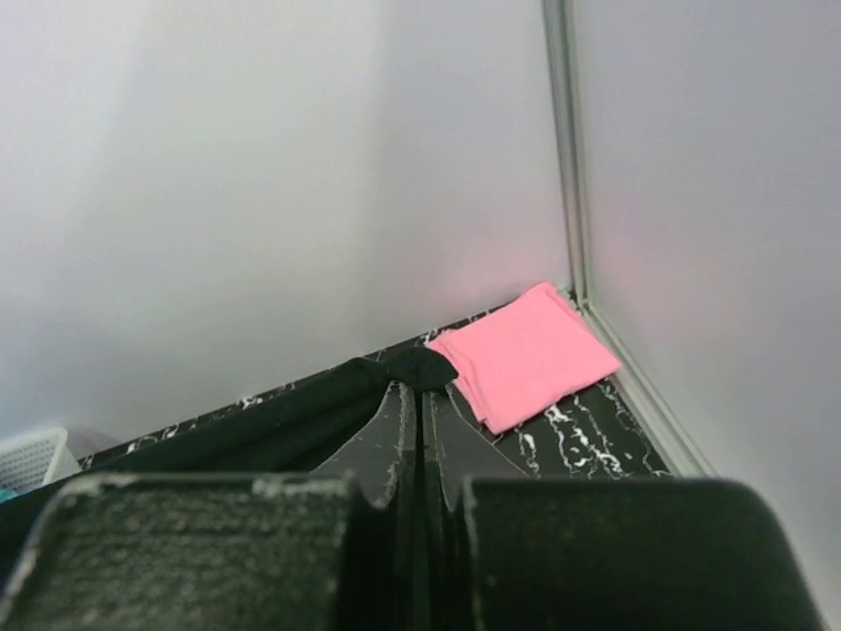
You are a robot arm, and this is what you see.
(1) depth of the cloth at <530, 354>
[1] 180.6 centimeters
[2] 122.2 centimeters
[3] 82.7 centimeters
[4] 266.9 centimeters
Solution: 3
(2) The cloth at <530, 354> less wide than 50 centimeters?
[1] No
[2] Yes
Solution: 2
